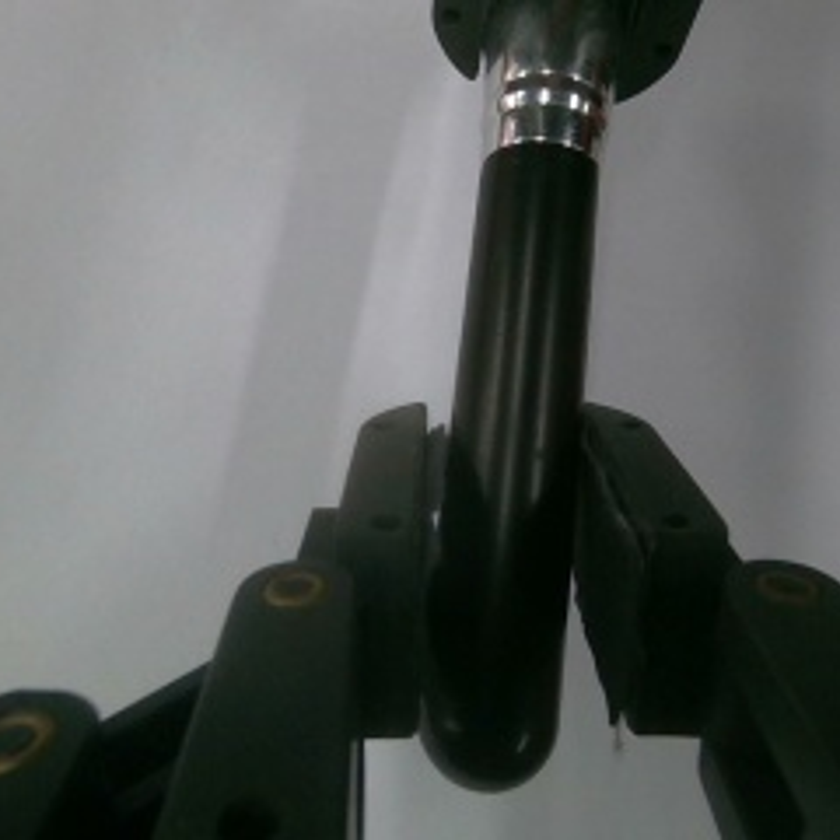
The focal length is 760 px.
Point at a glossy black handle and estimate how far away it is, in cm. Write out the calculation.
Location: (502, 565)
Edge pixels: (480, 789), (538, 144)
Span in pixels = √((538 - 480)² + (789 - 144)²) = 648 px
Actual span ≈ 7.8 cm
Distance = focal length · actual span / span in pixels = 760 · 7.8 / 648 = 9.1 cm
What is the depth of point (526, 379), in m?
0.09
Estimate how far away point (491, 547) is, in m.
0.09
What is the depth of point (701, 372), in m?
0.17
